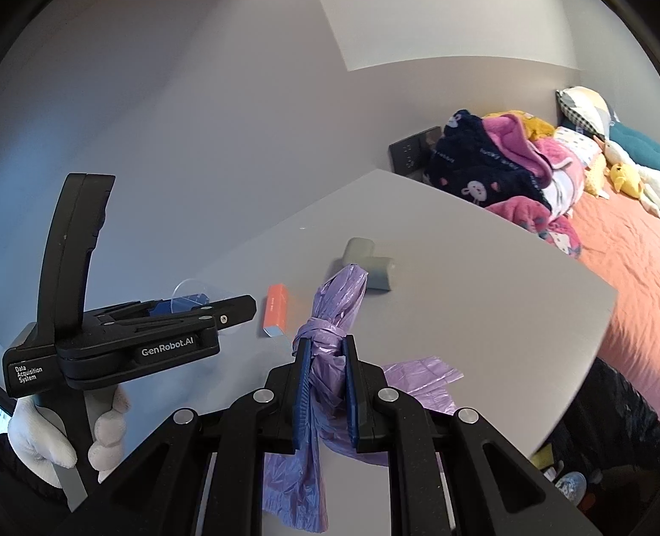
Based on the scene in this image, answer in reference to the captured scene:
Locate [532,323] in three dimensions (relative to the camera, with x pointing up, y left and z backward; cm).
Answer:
(-5.2, -19.8, -19.4)

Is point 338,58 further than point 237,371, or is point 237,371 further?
point 338,58

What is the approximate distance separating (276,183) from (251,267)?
155 millimetres

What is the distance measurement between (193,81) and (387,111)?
1.210ft

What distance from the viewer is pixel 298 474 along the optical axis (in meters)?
0.095

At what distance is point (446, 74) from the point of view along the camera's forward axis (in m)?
0.462

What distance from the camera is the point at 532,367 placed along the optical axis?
16.6 centimetres

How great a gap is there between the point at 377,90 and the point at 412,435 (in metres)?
0.543

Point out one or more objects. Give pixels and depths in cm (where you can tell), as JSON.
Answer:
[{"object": "orange cover", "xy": [625, 250]}, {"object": "purple trash bag", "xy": [331, 318], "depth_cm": 13.6}, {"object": "orange box", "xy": [276, 316], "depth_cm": 28.5}]

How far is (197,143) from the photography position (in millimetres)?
331

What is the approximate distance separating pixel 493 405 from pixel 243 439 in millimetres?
202

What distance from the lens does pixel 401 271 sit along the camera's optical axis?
0.980 feet

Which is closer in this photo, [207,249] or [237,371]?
[237,371]

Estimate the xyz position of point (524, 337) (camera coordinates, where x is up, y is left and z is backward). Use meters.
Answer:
(-0.063, -0.184, -0.189)

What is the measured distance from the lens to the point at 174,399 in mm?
259

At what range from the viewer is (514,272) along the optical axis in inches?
9.49

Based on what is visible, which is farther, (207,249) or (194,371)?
(207,249)

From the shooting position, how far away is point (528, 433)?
0.130m
